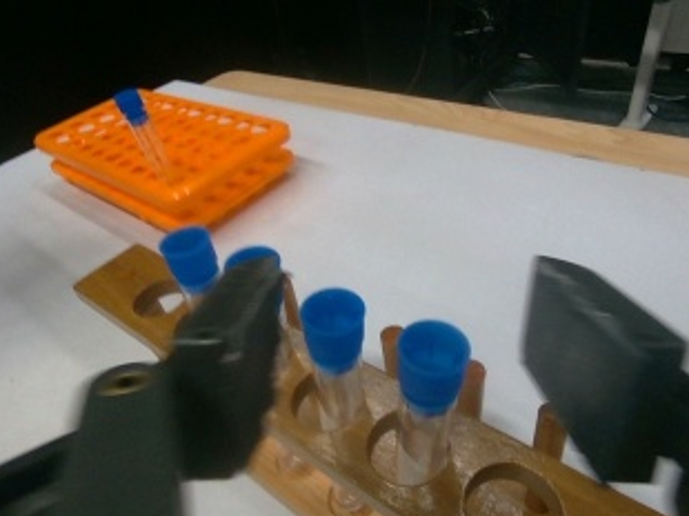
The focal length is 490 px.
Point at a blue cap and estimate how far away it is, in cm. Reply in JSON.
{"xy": [432, 341], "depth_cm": 11.3}
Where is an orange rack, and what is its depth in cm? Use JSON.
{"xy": [230, 156], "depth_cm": 36.8}
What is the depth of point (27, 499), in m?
0.060
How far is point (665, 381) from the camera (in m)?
0.065
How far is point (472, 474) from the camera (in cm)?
12.5
